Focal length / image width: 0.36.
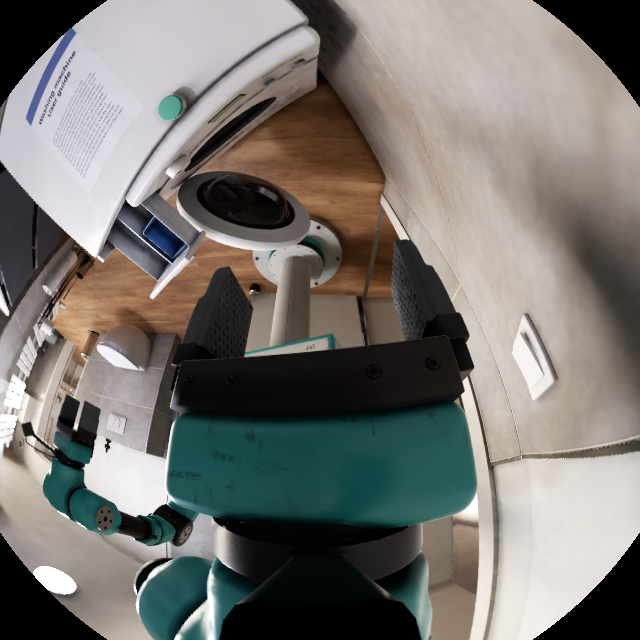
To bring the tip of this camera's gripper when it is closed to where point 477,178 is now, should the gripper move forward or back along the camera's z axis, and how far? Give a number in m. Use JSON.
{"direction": "forward", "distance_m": 0.041}

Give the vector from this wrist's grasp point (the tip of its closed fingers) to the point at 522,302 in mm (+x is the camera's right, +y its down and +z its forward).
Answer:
(226, 5, 56)

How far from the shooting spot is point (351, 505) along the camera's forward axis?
0.136ft

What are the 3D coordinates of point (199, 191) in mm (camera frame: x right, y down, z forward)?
(-369, -394, 566)

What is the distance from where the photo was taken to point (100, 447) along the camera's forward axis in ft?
4.69

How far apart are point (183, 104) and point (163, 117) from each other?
0.104ft

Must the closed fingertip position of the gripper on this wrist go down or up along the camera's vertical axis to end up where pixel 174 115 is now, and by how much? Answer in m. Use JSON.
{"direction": "up", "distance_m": 0.237}

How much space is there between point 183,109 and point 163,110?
0.093 feet

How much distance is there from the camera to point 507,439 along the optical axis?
0.953 ft

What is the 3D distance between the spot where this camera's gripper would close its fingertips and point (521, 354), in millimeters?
252

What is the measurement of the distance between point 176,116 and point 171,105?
0.063ft

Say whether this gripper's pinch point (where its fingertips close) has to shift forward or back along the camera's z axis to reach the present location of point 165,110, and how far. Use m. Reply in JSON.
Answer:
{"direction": "forward", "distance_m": 0.031}

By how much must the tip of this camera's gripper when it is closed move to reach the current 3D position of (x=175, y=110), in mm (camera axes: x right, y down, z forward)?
(-180, -241, 36)

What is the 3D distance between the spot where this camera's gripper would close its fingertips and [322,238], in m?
1.20

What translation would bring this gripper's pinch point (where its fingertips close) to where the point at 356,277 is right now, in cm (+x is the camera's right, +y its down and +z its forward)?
(25.1, -26.5, 141.4)

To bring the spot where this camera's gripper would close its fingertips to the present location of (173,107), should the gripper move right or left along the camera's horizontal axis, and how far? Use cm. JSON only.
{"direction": "left", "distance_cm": 18.2}

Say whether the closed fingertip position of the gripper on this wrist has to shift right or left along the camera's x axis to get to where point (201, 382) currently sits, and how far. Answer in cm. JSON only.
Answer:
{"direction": "left", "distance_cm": 3.7}

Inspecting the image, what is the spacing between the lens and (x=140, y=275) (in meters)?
1.42

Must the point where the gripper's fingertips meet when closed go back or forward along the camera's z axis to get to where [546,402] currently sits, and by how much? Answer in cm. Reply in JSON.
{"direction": "forward", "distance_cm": 2.9}

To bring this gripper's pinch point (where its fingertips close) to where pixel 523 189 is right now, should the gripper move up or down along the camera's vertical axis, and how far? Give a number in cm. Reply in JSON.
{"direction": "up", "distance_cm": 7.3}
